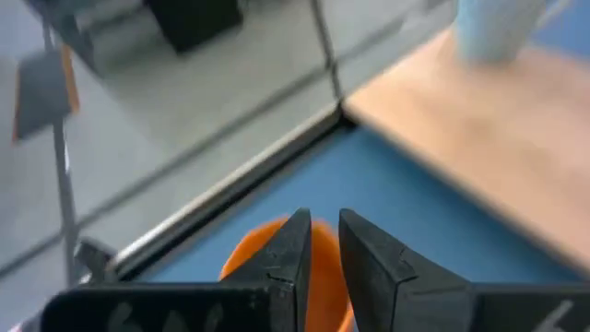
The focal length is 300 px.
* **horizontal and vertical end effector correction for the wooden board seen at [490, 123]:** 6.7 inches to the right, 0.0 inches up
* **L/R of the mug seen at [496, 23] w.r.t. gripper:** Right
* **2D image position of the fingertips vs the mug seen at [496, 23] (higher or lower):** Lower
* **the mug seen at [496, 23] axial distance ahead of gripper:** 8.6 inches
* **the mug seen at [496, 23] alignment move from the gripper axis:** 7.1 inches to the right, 3.5 inches up
